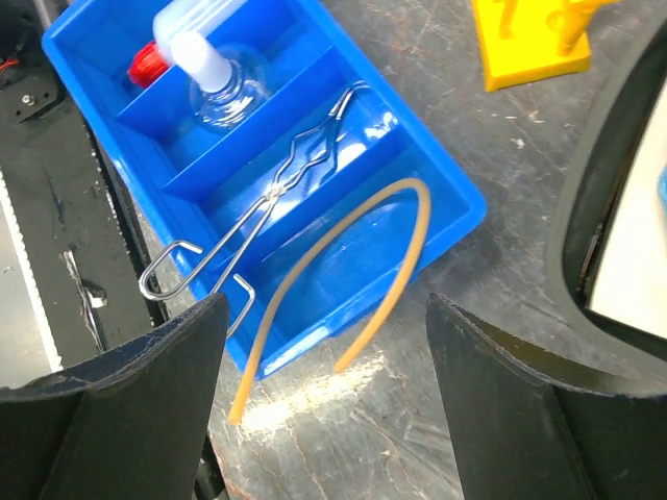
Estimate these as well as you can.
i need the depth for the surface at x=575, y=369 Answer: 0.081 meters.
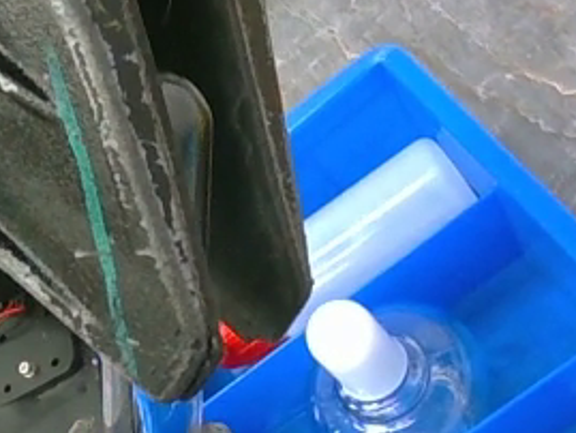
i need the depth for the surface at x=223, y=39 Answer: 0.112 meters.
